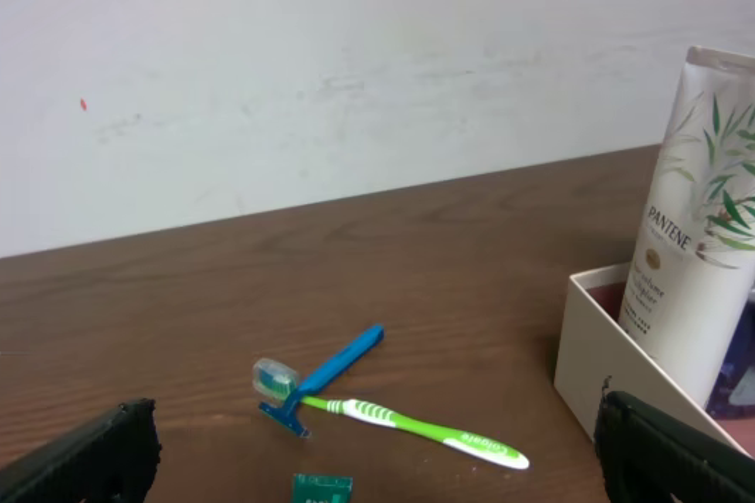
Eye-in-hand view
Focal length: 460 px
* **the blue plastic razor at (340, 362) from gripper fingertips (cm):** 25
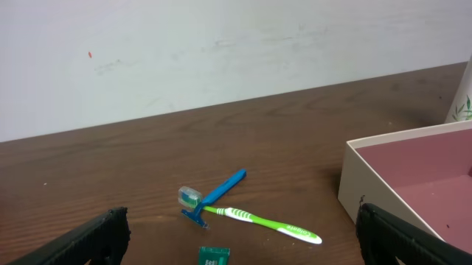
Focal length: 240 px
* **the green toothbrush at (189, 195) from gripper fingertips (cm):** 24
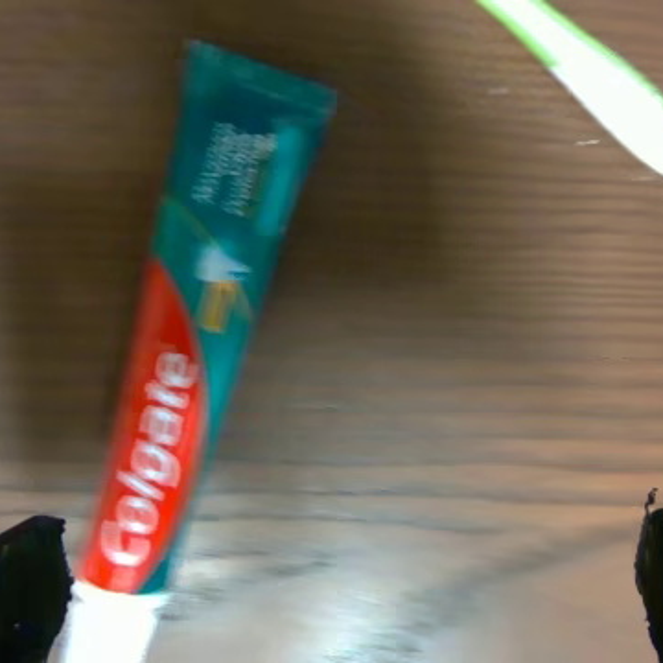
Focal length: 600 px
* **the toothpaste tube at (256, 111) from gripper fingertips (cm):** 10
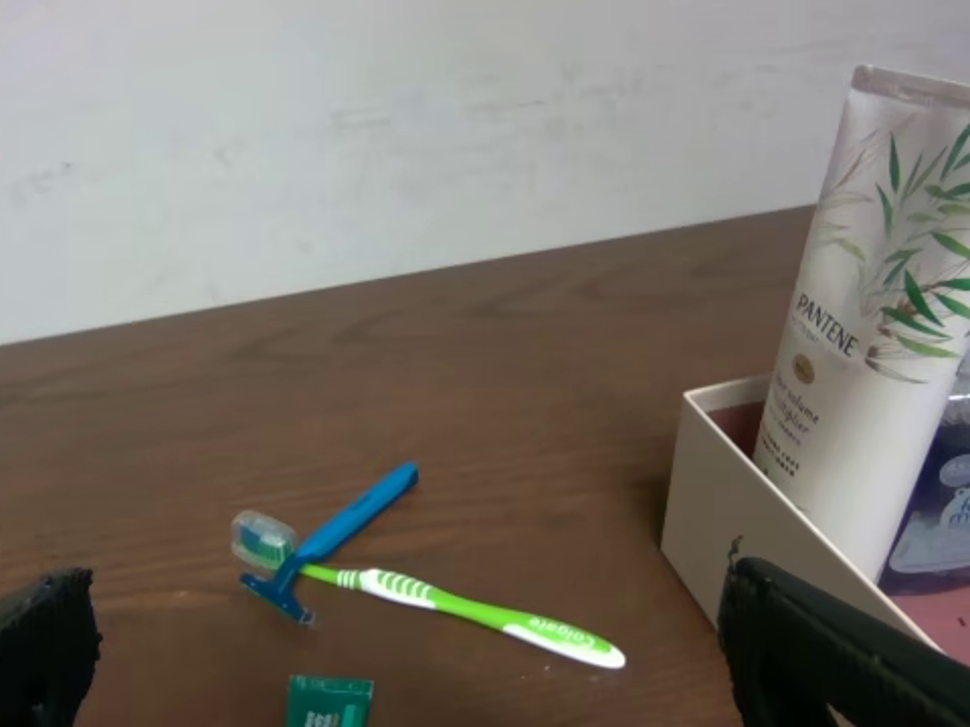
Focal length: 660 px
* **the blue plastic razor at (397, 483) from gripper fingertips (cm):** 27
